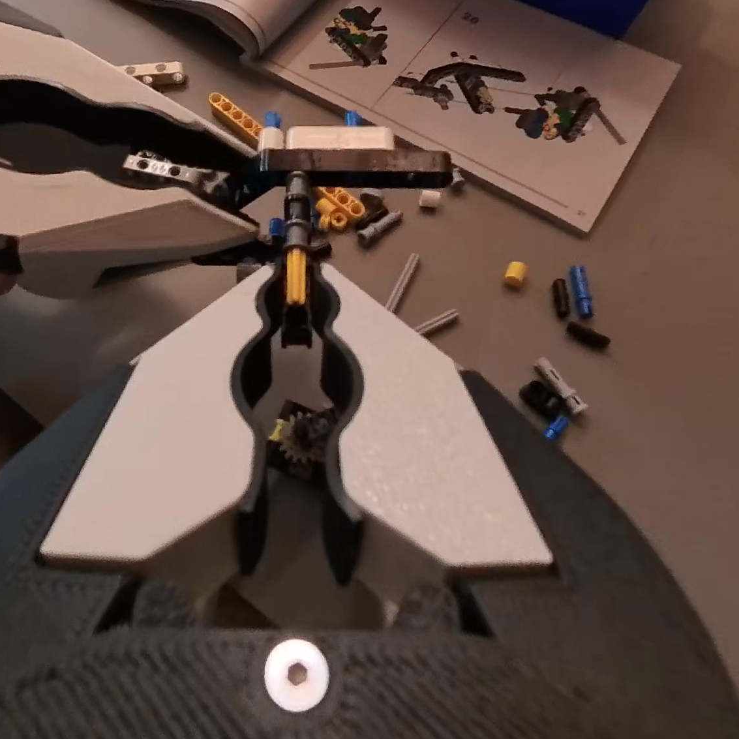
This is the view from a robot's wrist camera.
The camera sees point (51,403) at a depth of 7.7 inches.
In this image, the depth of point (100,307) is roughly 8.3 inches.
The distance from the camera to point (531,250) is 9.6 inches.
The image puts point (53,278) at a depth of 4.8 inches.
